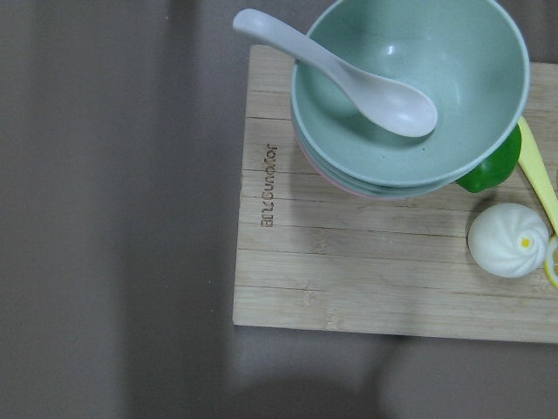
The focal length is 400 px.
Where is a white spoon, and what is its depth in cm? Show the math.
Location: (394, 105)
Opposite edges: (233, 24), (434, 126)
Size in pixels = sqrt((434 - 233)^2 + (126 - 24)^2) = 225 px
Actual size: about 15.1 cm
Depth = focal length * actual size / size in pixels = 400 * 15.1 / 225 = 26.8 cm
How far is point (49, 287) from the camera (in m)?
0.35
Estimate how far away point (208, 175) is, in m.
0.36
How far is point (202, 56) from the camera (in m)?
0.36
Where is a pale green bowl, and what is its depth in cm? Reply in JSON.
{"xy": [459, 50], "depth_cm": 26.9}
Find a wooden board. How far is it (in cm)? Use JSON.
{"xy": [343, 262], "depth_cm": 34.6}
